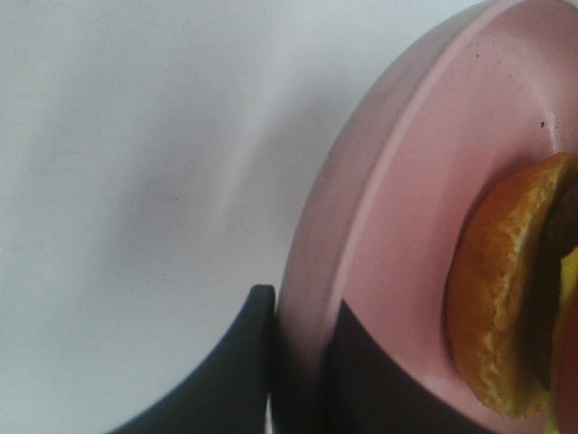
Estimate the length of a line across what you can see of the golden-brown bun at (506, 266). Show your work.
Actual span ≈ 8.0 cm
Edges: (488, 405), (519, 171)
Apparent span = √((519 − 488)² + (405 − 171)²) = 236 px
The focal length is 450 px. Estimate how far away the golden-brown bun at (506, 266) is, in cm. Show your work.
Distance from the camera = focal length × actual span / apparent span = 450 × 8.0 / 236 = 15.3 cm
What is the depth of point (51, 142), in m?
0.183
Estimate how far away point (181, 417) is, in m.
0.063
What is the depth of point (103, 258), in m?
0.195
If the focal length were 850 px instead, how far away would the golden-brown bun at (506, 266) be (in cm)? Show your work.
Distance from the camera = focal length × actual span / apparent span = 850 × 8.0 / 236 = 28.8 cm
